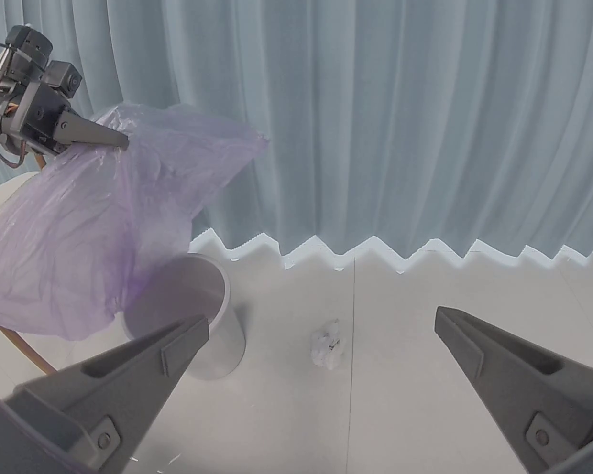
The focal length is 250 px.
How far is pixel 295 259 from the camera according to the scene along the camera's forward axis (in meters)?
0.795

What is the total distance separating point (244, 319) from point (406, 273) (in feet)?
1.558

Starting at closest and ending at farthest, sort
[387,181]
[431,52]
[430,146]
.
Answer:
[431,52]
[430,146]
[387,181]

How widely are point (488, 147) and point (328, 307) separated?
1.884 ft

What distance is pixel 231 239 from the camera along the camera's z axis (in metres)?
0.833

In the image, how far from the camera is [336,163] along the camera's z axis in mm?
580

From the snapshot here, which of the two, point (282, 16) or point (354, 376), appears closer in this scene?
point (282, 16)

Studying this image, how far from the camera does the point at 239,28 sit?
1.462ft

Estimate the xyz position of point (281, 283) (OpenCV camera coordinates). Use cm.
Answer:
(-4.3, 13.7, 73.4)

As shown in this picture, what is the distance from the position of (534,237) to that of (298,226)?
2.509ft

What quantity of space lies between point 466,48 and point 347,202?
458 mm

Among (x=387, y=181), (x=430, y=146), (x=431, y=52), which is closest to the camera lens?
(x=431, y=52)

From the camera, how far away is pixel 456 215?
63.3 centimetres

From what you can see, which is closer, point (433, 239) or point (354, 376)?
point (354, 376)

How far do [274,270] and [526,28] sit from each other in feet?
2.916

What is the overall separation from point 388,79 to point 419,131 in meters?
0.137

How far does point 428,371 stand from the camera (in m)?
0.486

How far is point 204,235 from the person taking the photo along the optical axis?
36.22 inches

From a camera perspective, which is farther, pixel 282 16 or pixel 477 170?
pixel 477 170

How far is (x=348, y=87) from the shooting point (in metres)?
0.430

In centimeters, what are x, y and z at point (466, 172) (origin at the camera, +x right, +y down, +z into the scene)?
(43.6, -15.4, 53.4)

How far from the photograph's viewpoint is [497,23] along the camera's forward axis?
0.278 meters

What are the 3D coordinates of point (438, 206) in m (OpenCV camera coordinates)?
(0.386, -0.073, 0.604)
